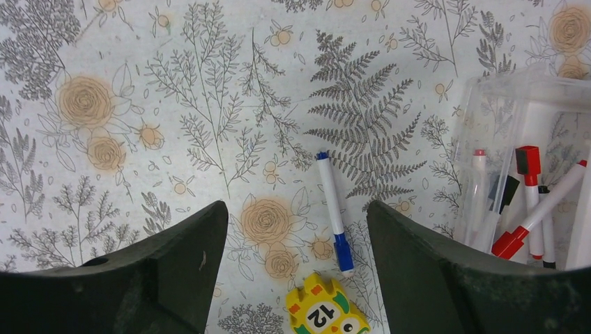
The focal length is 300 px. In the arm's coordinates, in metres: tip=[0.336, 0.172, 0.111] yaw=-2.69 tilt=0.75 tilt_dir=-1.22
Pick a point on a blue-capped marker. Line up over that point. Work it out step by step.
Blue-capped marker: pixel (341, 245)
Where the gripper would land: (286, 175)
Offset right in the picture ≈ 0.046 m
Offset up in the picture ≈ -0.060 m
Picture right, in the arm's axes = (cos(yaw), sin(yaw)) = (cos(-2.69), sin(-2.69)) = (-0.900, -0.436)
Picture up, in the arm's axes = (-sin(yaw), cos(yaw)) = (0.436, -0.900)
Move = offset right × picture right + offset up × picture up = 0.046 × (-0.900, -0.436) + (-0.060) × (0.436, -0.900) = (-0.068, 0.034) m
New position = tip + move = (0.336, 0.172) + (-0.068, 0.034) = (0.268, 0.206) m
Distance to move = √((-0.068)² + 0.034²) = 0.076 m
Already lined up (within 0.02 m)? 0.076 ≥ 0.02, so no
